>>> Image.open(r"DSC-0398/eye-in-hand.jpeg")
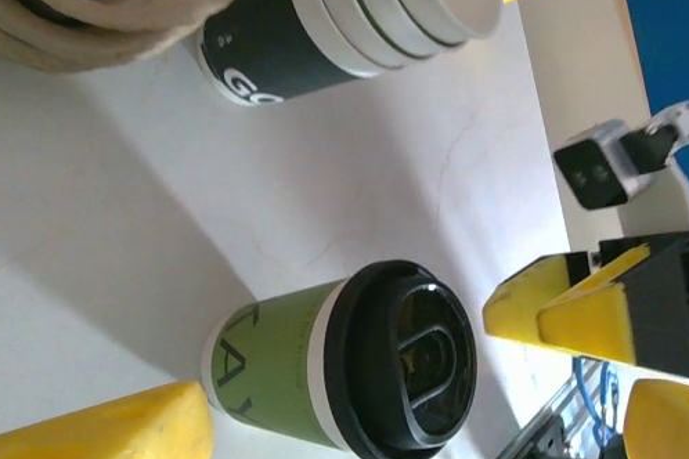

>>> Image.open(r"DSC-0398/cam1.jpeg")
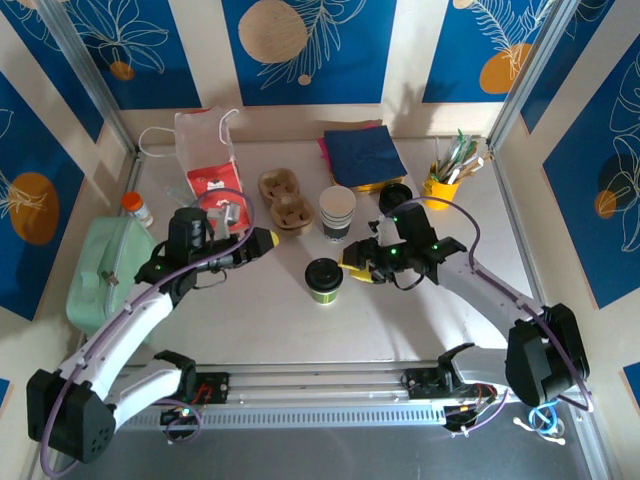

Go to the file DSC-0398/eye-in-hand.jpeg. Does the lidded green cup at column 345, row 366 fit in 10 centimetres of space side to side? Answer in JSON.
{"answer": true}
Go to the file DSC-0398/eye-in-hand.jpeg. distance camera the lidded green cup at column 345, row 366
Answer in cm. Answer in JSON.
{"answer_cm": 21.1}
